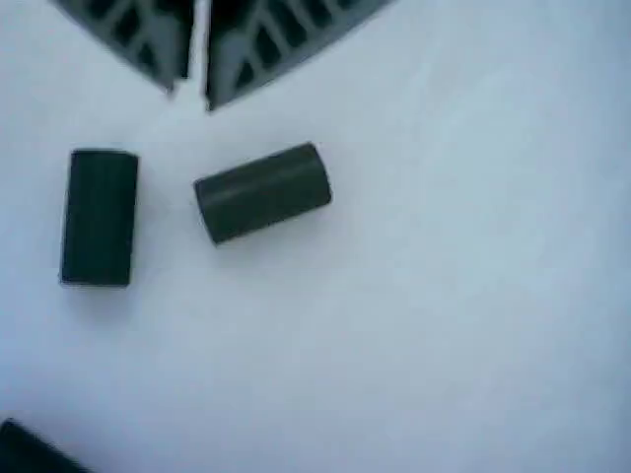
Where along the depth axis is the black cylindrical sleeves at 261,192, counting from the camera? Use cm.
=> It's 24.3 centimetres away.
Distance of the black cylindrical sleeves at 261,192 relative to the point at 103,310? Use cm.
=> 13.6 centimetres
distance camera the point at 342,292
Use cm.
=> I'd estimate 28.8 centimetres.
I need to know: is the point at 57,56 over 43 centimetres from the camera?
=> no
